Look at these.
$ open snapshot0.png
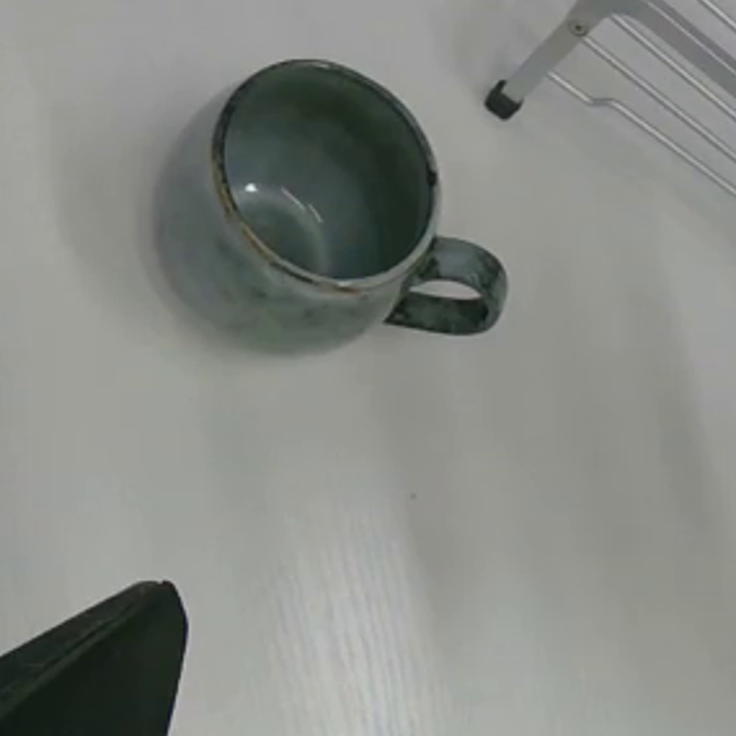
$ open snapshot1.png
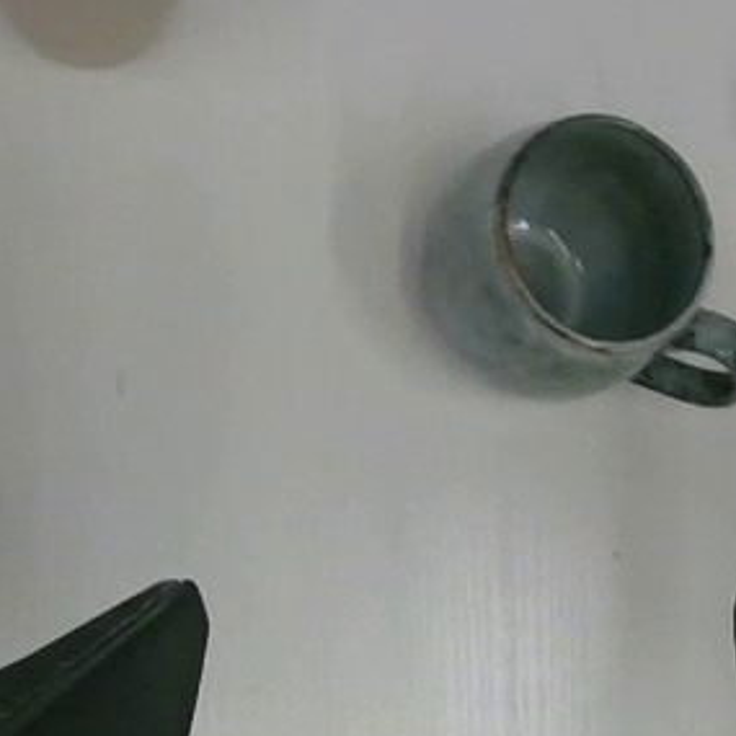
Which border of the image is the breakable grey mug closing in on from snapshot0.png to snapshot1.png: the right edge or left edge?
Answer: Right edge.
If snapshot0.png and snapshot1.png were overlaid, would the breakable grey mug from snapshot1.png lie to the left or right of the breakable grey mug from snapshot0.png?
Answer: Right.
